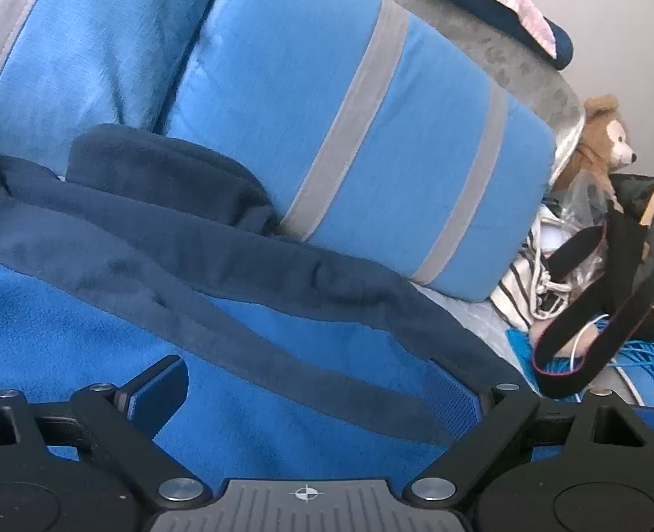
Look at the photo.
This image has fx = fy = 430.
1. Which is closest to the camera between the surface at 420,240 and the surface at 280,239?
the surface at 280,239
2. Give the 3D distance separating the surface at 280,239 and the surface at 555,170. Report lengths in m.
0.619 m
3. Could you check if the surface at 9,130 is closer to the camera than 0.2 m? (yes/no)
no
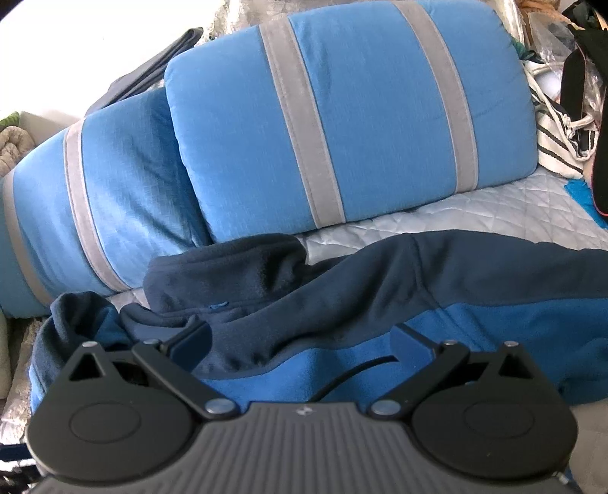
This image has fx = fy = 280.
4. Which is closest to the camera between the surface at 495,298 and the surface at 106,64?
the surface at 495,298
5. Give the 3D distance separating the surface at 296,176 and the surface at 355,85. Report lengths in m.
0.144 m
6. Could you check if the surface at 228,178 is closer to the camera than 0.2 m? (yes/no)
no
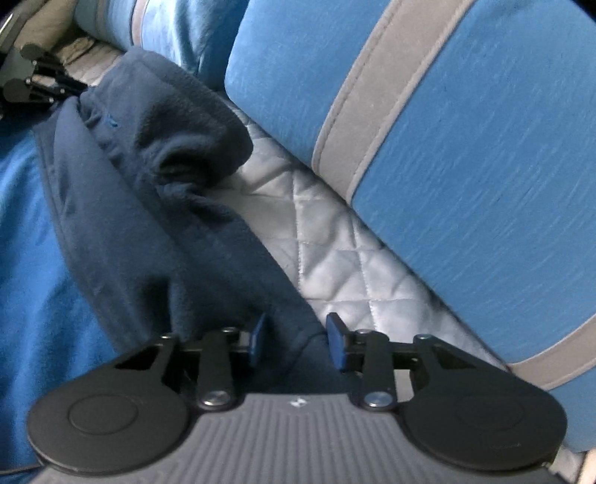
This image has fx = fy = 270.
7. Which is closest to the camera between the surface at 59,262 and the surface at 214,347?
the surface at 214,347
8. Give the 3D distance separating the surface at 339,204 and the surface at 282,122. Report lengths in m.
0.078 m
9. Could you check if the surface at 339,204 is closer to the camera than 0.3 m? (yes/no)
yes
